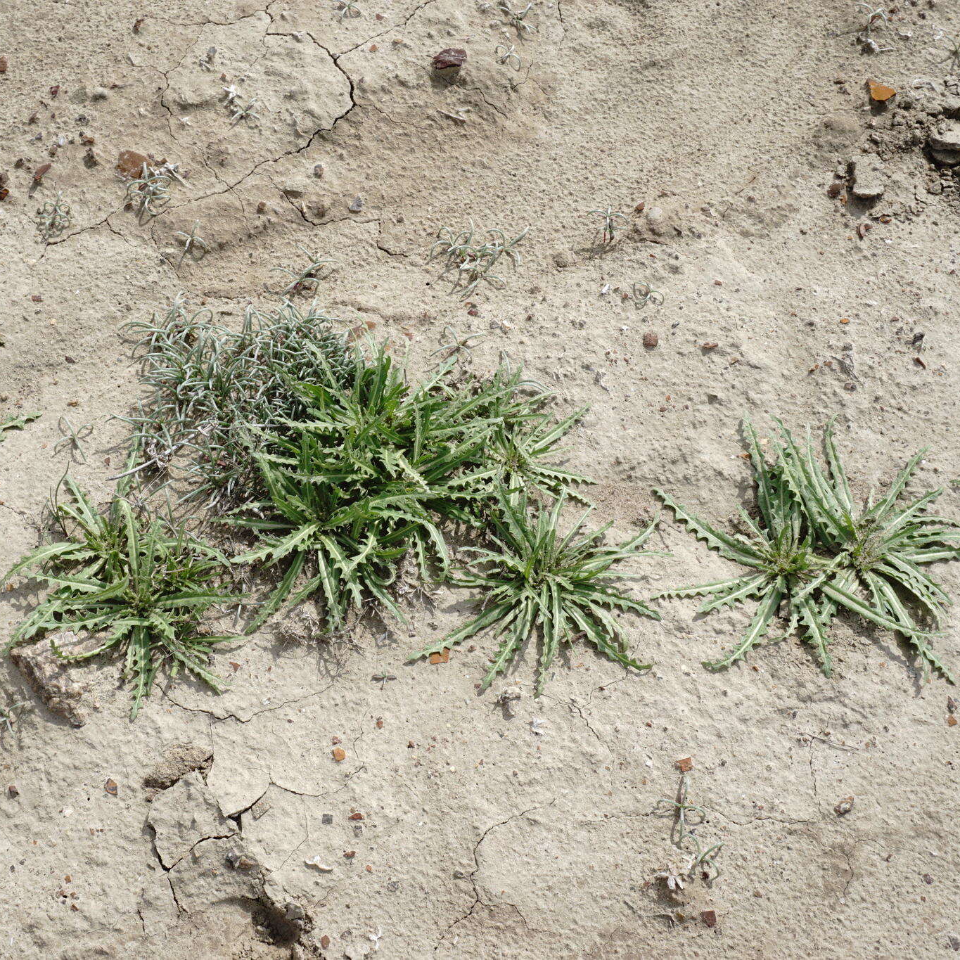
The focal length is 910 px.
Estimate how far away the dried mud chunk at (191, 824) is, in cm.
237.1
